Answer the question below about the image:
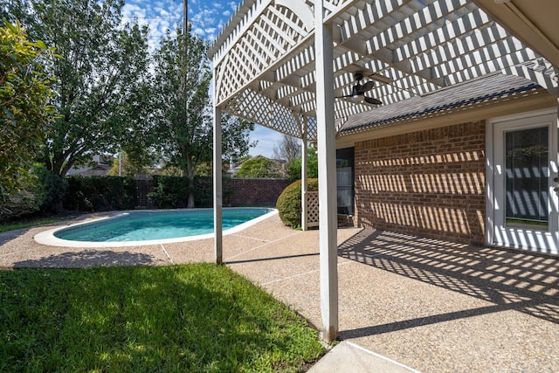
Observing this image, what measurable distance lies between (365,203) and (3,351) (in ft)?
24.8

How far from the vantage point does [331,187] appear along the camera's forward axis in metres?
2.46

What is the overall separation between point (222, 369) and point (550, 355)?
2670 mm

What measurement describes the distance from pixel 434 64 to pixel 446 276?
3242mm

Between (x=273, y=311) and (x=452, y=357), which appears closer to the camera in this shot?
(x=452, y=357)

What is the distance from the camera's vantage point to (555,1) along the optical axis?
7.36 feet

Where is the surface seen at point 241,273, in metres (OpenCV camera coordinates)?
(-0.62, 1.42, 4.33)

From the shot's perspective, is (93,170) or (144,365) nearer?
(144,365)

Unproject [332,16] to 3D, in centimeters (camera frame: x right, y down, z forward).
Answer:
(47, -151, 236)

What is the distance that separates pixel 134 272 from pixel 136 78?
514 inches

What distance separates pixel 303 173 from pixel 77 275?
5698mm

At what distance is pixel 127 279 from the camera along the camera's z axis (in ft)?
12.7

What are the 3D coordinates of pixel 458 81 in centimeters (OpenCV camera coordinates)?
(322, -188, 479)

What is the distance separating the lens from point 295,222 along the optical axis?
27.2 feet

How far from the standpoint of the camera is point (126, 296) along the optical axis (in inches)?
129

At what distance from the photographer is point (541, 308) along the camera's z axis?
296 centimetres

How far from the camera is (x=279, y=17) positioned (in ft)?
10.5

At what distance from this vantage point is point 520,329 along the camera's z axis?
2570mm

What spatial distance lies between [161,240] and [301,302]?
482cm

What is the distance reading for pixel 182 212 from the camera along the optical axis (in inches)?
558

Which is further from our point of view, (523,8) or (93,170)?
(93,170)

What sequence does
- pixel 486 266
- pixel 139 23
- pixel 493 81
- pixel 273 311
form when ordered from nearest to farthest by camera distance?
1. pixel 273 311
2. pixel 486 266
3. pixel 493 81
4. pixel 139 23

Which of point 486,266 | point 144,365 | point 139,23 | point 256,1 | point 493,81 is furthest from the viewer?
point 139,23
